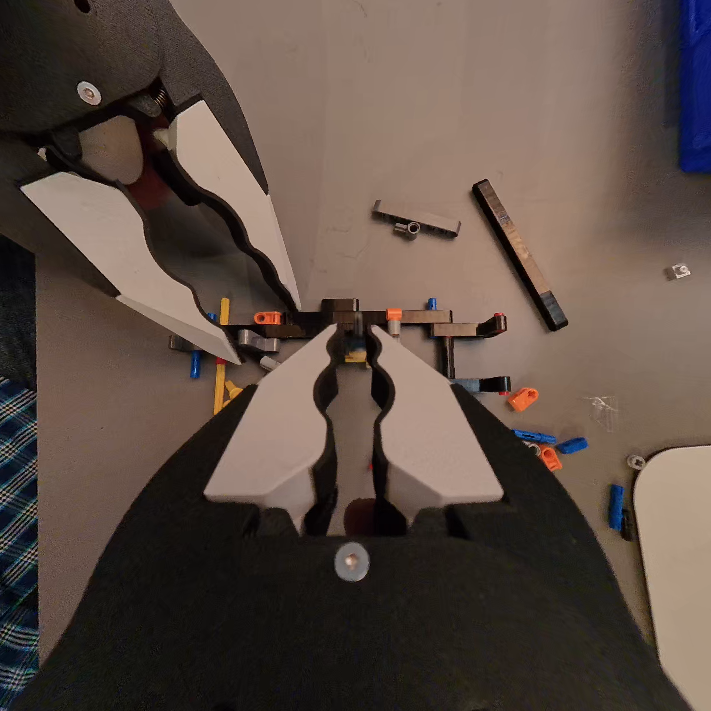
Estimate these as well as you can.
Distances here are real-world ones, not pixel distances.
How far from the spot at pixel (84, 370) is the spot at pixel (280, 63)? 9.5 inches
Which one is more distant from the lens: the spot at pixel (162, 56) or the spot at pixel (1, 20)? the spot at pixel (162, 56)
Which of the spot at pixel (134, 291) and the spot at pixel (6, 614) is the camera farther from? the spot at pixel (6, 614)
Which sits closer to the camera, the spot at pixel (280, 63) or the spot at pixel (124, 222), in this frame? the spot at pixel (124, 222)
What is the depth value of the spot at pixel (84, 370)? 7.5 inches
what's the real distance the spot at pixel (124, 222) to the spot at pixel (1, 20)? 2.1 inches
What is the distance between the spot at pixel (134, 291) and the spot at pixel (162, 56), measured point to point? 3.4 inches
